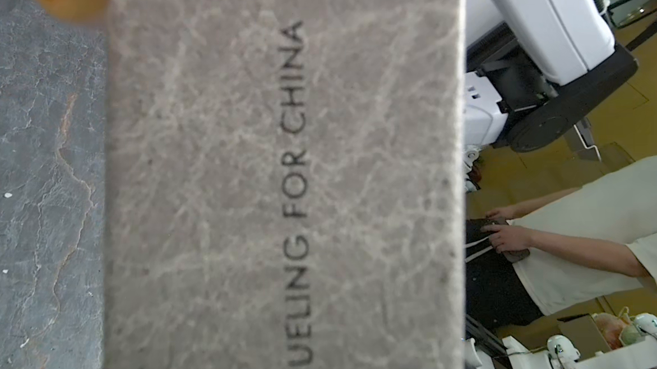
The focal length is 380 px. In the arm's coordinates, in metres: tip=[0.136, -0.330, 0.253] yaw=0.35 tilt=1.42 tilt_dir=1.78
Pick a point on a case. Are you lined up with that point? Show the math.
Case: at (283, 143)
Where the gripper would land, going straight down: below the image
Offset right in the image ≈ -0.040 m
Offset up in the image ≈ 0.008 m
Image right, in the arm's axes = (cos(yaw), sin(yaw)) = (cos(0.35), sin(0.35)) = (0.939, 0.343)
Image up, in the arm's axes = (-sin(yaw), cos(yaw)) = (-0.343, 0.939)
Move = offset right · image right + offset up · image up = -0.040 · (0.939, 0.343) + 0.008 · (-0.343, 0.939) = (-0.040, -0.006) m
Target = tip + move = (0.136, -0.330) + (-0.040, -0.006) = (0.096, -0.336) m
Distance to move = √((-0.040)² + (-0.006)²) = 0.040 m
Lined up (within 0.02 m)? 0.040 ≥ 0.02, so no
